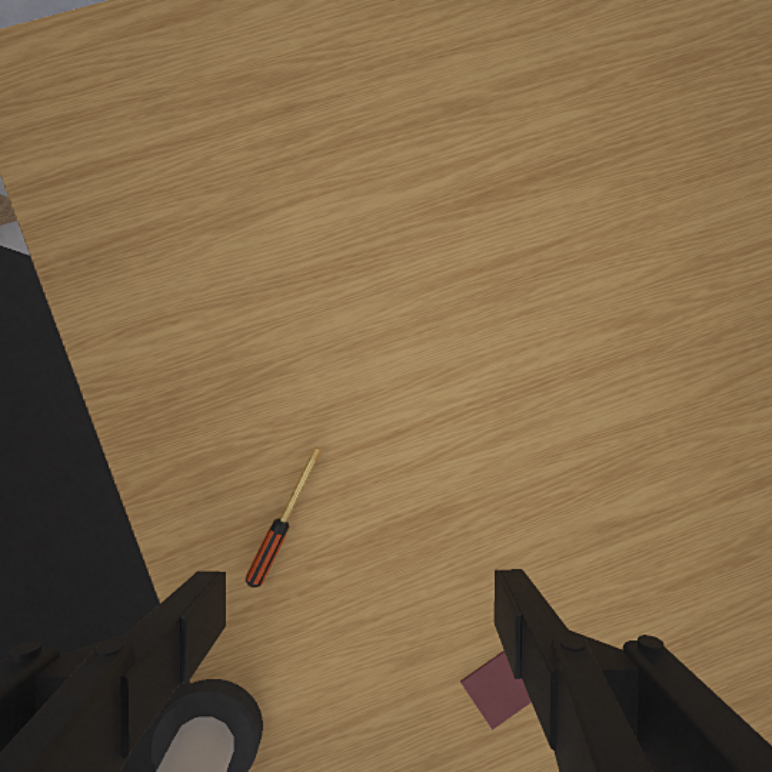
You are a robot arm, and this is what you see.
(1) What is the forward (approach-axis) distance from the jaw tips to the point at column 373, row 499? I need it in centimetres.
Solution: 30.4 centimetres
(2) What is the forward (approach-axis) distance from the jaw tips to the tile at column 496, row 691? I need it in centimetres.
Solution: 30.7 centimetres
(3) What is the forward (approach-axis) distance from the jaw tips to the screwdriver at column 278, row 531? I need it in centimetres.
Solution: 28.4 centimetres
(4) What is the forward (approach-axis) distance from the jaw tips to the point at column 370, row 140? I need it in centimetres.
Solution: 30.6 centimetres
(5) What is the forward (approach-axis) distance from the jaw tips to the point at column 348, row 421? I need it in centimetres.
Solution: 30.3 centimetres
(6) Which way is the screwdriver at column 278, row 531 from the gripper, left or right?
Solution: left
